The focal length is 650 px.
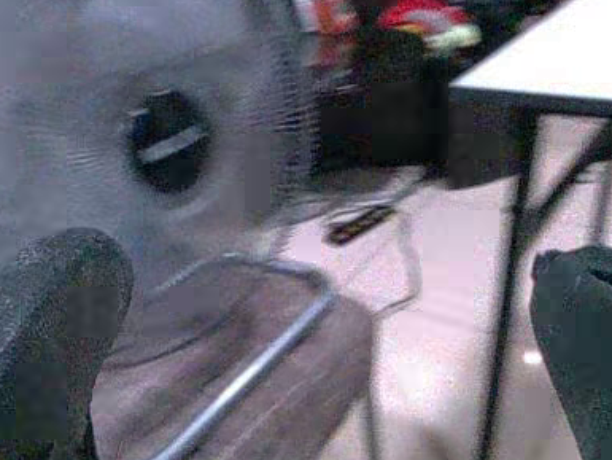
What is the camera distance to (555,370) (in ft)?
0.31

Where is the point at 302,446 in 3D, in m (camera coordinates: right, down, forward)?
(-0.005, 0.236, 0.714)

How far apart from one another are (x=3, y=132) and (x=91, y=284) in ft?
1.58

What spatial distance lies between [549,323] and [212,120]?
54.5 centimetres

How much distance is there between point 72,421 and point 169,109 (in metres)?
0.52

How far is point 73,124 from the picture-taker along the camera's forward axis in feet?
1.76

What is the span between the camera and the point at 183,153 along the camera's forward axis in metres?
0.58

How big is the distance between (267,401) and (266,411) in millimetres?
11

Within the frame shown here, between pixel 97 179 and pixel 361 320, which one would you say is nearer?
pixel 97 179

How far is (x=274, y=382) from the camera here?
0.71 m

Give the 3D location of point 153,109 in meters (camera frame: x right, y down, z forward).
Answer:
(-0.136, -0.108, 0.566)

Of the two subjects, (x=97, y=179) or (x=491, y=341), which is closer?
(x=97, y=179)

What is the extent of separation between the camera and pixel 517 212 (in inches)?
29.66

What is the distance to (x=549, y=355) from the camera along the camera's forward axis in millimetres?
97

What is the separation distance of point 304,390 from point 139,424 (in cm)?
18.0

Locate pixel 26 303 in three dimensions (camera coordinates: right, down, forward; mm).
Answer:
(-30, 8, 68)

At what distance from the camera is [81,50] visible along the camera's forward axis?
528 mm

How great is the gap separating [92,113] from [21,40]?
0.08m

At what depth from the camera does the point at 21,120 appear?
1.678ft

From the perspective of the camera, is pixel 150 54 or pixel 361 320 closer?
pixel 150 54

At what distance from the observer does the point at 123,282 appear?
0.10 meters
